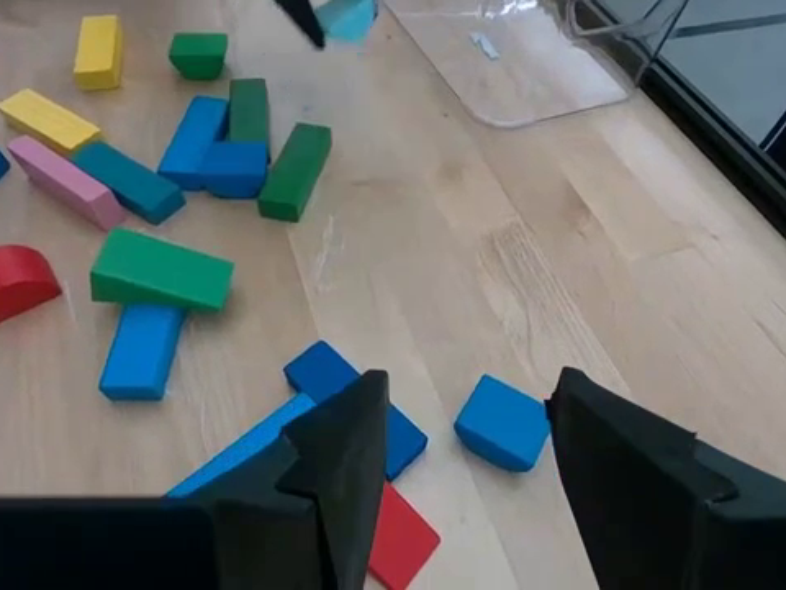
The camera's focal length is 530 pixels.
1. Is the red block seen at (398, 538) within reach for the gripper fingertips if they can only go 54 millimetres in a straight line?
no
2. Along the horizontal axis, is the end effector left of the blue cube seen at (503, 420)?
yes
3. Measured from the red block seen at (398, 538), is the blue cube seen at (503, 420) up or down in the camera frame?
up
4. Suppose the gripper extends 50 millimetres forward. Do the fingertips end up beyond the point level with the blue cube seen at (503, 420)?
no
